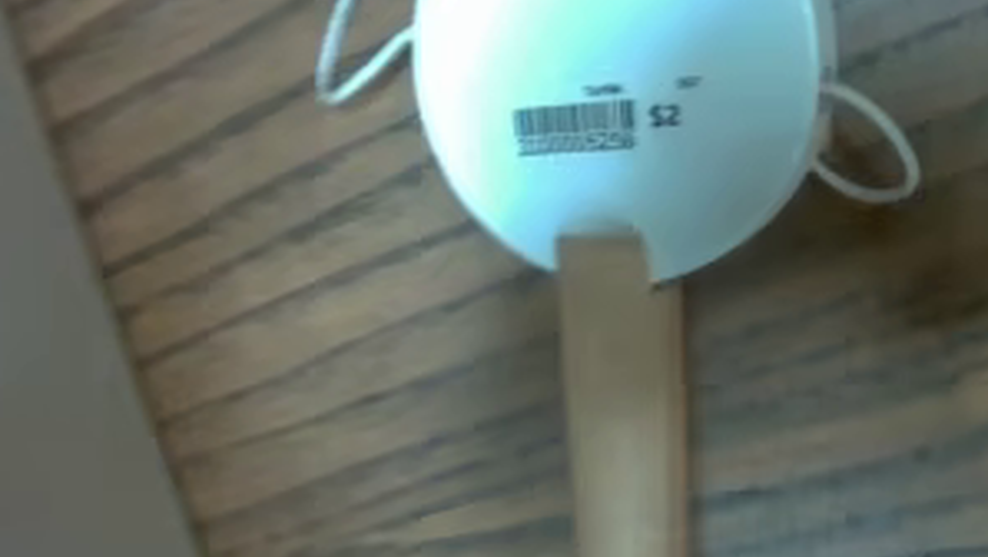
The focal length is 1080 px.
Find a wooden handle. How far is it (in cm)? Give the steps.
Position in the image: (621, 313)
Opposite edges: (573, 467), (686, 463)
Size in the image = sqrt((686 - 573)^2 + (467 - 463)^2) = 113 px
Actual size ≈ 1.4 cm
Depth = focal length * actual size / size in the image = 1080 * 1.4 / 113 = 13.4 cm
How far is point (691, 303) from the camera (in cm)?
14.0
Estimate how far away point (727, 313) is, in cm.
13.9
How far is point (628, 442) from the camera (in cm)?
13.0
